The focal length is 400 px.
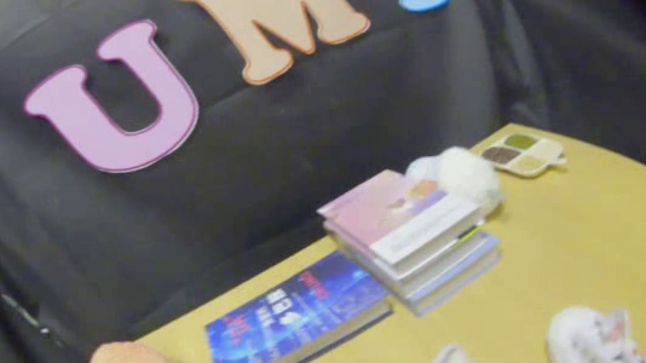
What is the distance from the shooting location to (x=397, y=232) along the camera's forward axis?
54.8 centimetres

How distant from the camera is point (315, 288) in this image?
58.3 cm

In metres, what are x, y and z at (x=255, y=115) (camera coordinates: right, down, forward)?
(-0.130, -0.159, 0.821)

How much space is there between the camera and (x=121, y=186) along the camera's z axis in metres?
0.750

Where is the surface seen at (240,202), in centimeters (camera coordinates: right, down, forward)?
(-17.8, 5.2, 84.1)

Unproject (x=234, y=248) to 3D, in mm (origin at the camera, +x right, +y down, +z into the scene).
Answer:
(-197, 171, 855)

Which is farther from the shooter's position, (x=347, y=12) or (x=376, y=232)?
(x=347, y=12)

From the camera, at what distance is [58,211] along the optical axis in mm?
708

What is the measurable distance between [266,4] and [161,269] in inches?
28.55

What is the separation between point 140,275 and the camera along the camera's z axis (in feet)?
2.588

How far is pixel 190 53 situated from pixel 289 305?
1.928ft

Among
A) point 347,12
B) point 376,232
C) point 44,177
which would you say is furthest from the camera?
point 347,12

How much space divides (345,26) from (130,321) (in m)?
0.942

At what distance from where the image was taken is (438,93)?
3.129 ft

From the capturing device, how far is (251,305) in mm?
595

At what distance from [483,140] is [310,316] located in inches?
29.82

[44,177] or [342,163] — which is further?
[342,163]

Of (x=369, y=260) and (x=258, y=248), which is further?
(x=258, y=248)

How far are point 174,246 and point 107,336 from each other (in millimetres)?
308

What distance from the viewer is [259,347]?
48.8 cm

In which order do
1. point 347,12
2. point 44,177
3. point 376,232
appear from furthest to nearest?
point 347,12 → point 44,177 → point 376,232

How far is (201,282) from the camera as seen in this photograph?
84.0 cm

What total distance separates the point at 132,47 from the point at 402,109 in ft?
1.967
